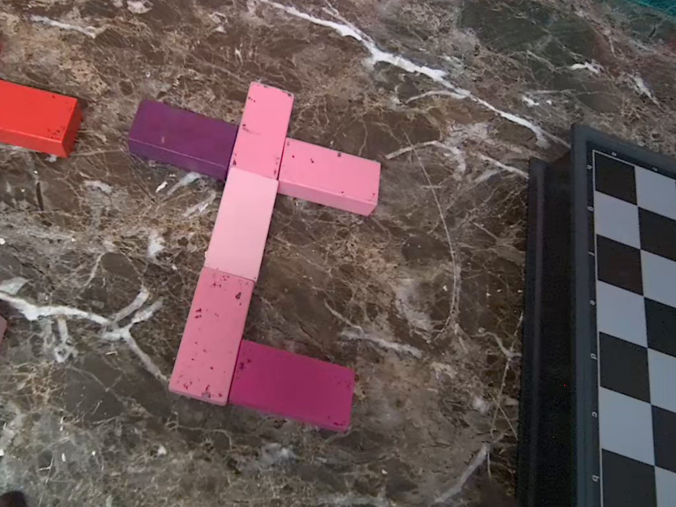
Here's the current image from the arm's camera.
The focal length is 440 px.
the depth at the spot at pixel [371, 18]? 13.6 inches
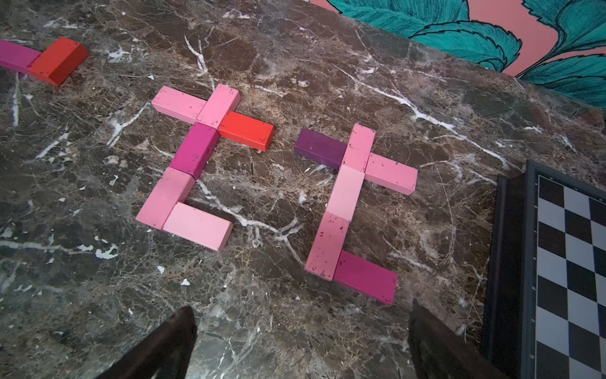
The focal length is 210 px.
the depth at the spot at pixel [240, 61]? 12.3 inches
